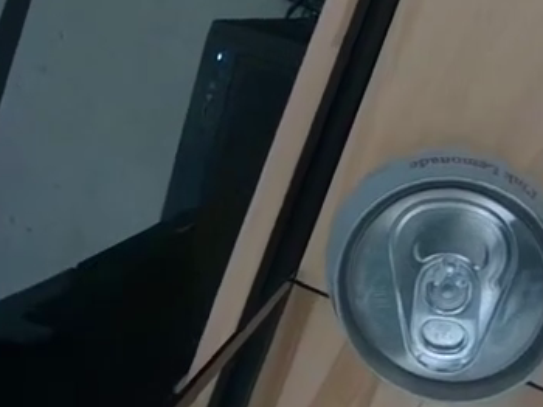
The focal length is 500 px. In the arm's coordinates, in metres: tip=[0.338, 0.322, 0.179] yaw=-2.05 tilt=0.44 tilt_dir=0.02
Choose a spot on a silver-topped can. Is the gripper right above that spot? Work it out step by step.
Silver-topped can: at (450, 289)
Where the gripper would land: (403, 225)
Error right in the image: about 0.011 m
Error up in the image: about -0.015 m
Image right, in the arm's axes = (cos(yaw), sin(yaw)) = (cos(-2.05), sin(-2.05)) = (-0.461, -0.887)
Image up, in the arm's axes = (-sin(yaw), cos(yaw)) = (0.887, -0.461)
Move = error right * image right + error up * image up = 0.011 * (-0.461, -0.887) + (-0.015) * (0.887, -0.461) = (-0.018, -0.003) m
Goal = tip + move = (0.338, 0.322) + (-0.018, -0.003) = (0.320, 0.319) m
Distance to move = sqrt((-0.018)^2 + (-0.003)^2) = 0.018 m
Lined up (within 0.02 m)? 0.018 < 0.02, so yes
